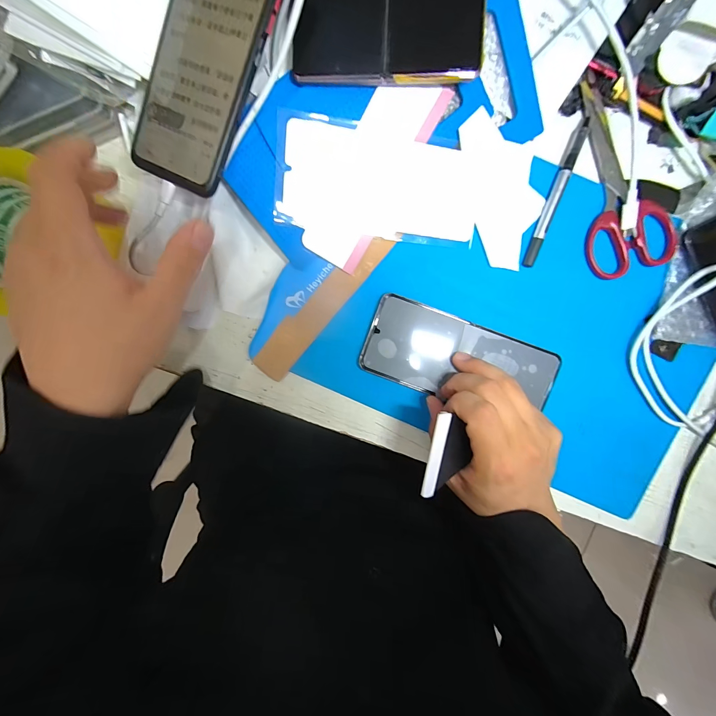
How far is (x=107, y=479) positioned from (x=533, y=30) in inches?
19.02

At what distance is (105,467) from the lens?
255 millimetres

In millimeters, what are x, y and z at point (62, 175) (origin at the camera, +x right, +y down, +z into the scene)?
(-159, -98, 174)

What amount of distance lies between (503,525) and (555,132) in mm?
330

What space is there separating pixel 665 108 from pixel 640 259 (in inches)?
4.60

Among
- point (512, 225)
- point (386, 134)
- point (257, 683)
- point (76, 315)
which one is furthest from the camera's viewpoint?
point (257, 683)

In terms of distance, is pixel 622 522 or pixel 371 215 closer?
pixel 371 215

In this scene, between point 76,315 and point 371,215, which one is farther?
point 371,215

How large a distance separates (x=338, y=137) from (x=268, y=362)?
18.8 centimetres

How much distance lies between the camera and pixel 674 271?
10.62 inches

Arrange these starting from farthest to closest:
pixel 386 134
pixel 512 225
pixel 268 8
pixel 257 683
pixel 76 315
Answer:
pixel 257 683 > pixel 512 225 > pixel 386 134 > pixel 268 8 > pixel 76 315

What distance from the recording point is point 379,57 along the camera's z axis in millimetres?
220

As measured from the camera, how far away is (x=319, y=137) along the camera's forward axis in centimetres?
24.1

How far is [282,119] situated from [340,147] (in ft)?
0.146

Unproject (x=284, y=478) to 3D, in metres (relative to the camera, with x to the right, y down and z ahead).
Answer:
(-0.100, 0.163, 0.435)

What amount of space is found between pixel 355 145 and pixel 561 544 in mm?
350

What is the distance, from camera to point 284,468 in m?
0.440

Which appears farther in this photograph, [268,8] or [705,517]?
[705,517]

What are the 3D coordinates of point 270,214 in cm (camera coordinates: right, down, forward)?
(-6.9, -11.3, 25.5)

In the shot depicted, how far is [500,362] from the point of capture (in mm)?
277

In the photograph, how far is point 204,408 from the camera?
1.716 feet

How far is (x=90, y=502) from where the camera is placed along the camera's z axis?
247mm

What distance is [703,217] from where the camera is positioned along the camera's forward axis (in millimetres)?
261
